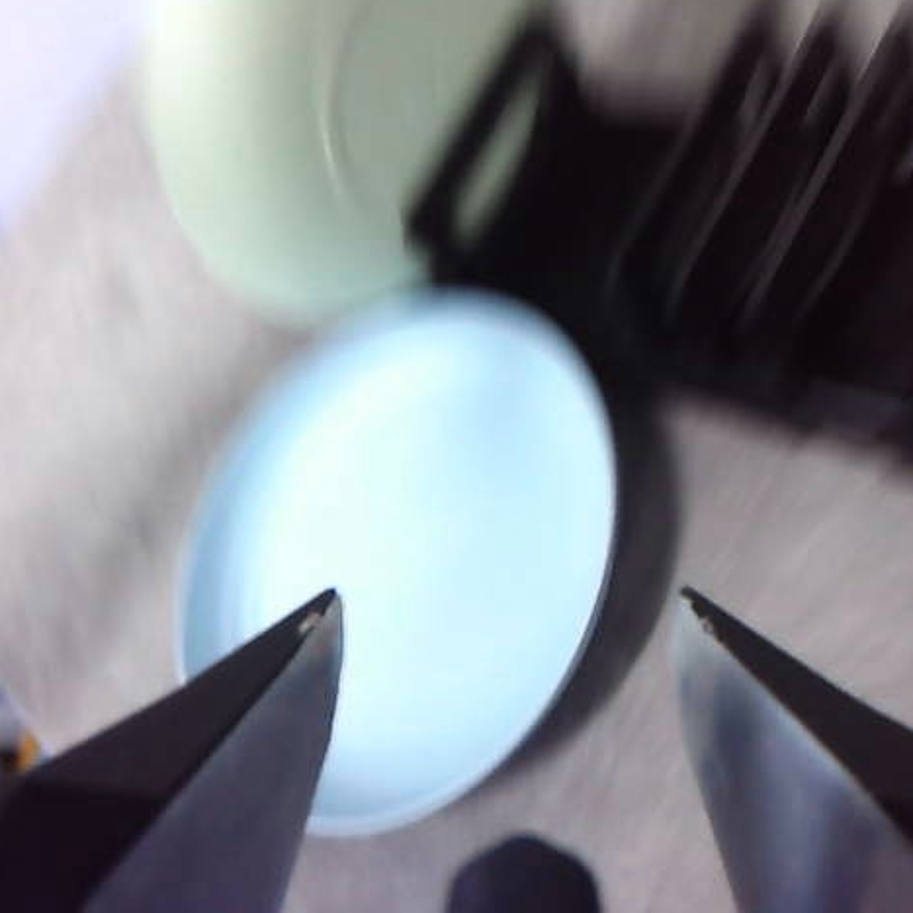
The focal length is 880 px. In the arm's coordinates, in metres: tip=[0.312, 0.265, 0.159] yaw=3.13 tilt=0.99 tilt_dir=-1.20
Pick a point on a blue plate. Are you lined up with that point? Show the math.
Blue plate: at (423, 472)
Going straight down, the gripper lands at: (768, 768)
Gap right in the picture ≈ -0.123 m
Gap up in the picture ≈ 0.123 m
Picture right, in the arm's axes = (cos(yaw), sin(yaw)) = (cos(3.13), sin(3.13)) = (-1.000, 0.012)
Picture up, in the arm's axes = (-sin(yaw), cos(yaw)) = (-0.012, -1.000)
Move = gap right · picture right + gap up · picture up = -0.123 · (-1.000, 0.012) + 0.123 · (-0.012, -1.000) = (0.122, -0.124) m
Goal = tip + move = (0.312, 0.265) + (0.122, -0.124) = (0.434, 0.141) m
Length of the move = √(0.122² + (-0.124)²) = 0.174 m
Lined up (within 0.02 m)? 0.174 ≥ 0.02, so no
